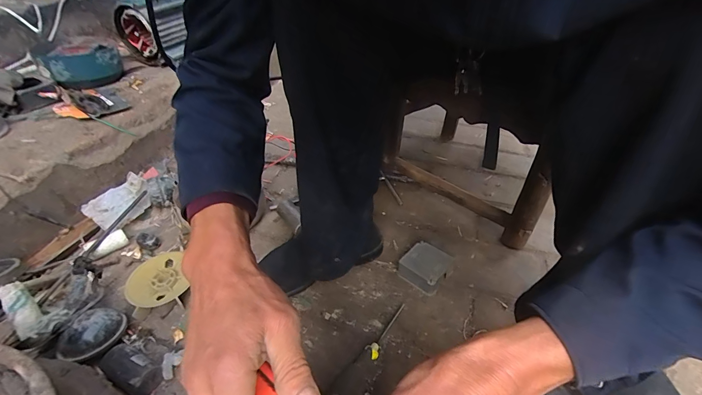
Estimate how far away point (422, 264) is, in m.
0.55
